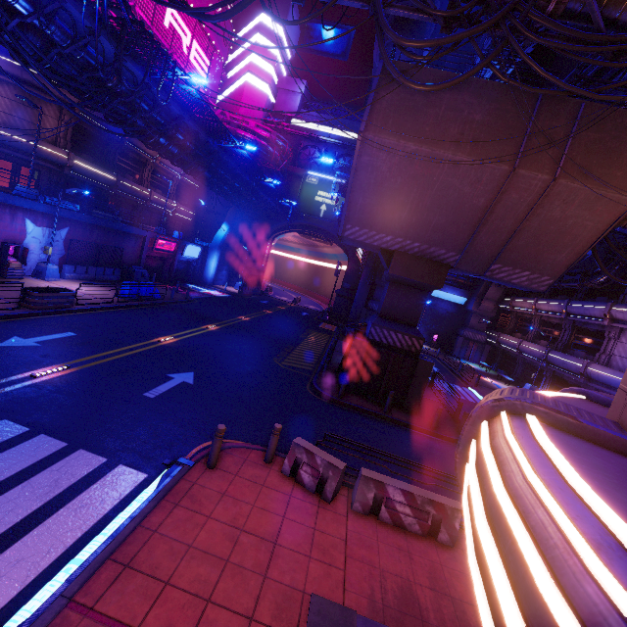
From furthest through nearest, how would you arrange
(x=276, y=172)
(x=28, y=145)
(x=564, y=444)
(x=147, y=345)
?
(x=276, y=172) → (x=28, y=145) → (x=147, y=345) → (x=564, y=444)

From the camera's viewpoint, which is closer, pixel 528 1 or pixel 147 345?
pixel 528 1

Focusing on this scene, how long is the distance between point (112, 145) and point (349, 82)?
38.8 metres

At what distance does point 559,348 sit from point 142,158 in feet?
149

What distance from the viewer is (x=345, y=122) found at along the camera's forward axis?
150 feet

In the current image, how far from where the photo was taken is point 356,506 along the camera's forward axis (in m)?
7.54

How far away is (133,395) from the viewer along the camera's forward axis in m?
10.1

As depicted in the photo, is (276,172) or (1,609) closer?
(1,609)

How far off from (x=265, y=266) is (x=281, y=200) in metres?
15.2

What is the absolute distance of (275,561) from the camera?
570 cm

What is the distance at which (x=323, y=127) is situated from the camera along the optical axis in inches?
1719

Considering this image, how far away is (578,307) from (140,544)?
33.3 meters

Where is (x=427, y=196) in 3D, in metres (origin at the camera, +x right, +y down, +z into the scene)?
(4.75, -4.88, 13.05)

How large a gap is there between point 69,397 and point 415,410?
45.6ft

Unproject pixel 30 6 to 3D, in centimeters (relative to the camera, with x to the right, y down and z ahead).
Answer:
(-1020, -1108, 1131)

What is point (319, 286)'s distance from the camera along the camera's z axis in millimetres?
70750

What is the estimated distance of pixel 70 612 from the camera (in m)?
4.15

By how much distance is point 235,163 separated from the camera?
88.7ft

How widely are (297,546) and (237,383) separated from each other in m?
7.97

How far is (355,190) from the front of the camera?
13.8 metres

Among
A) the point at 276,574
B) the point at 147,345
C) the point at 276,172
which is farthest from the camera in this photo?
the point at 276,172

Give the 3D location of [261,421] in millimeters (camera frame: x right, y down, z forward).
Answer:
(-1810, 3739, 10828)
